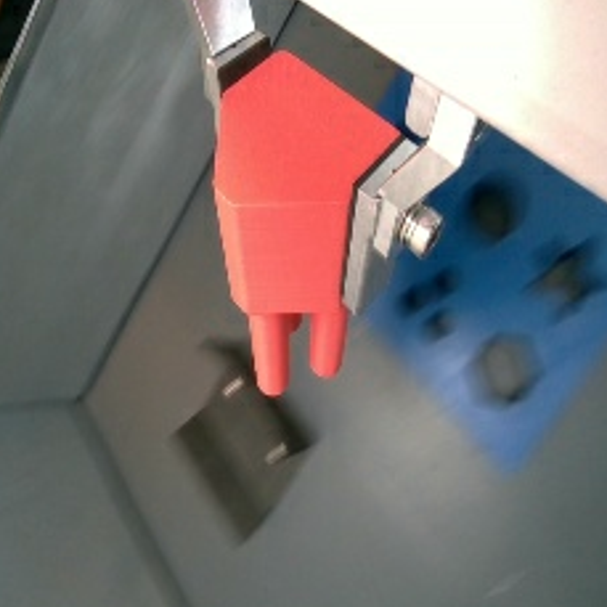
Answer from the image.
Which has more distance from the camera: the blue board at pixel <520, 335> or the dark fixture at pixel <242, 449>? -> I'd go with the dark fixture.
What is the depth value of the surface at <351, 414>? -> The camera is 0.421 m from the surface at <351, 414>.
distance from camera to the surface at <552, 348>? -> It's about 0.317 m away.
distance camera the surface at <417, 324> -> I'd say 0.356 m.
Is the surface at <324, 335> less than 0.24 m from the camera? Yes or no? -> yes
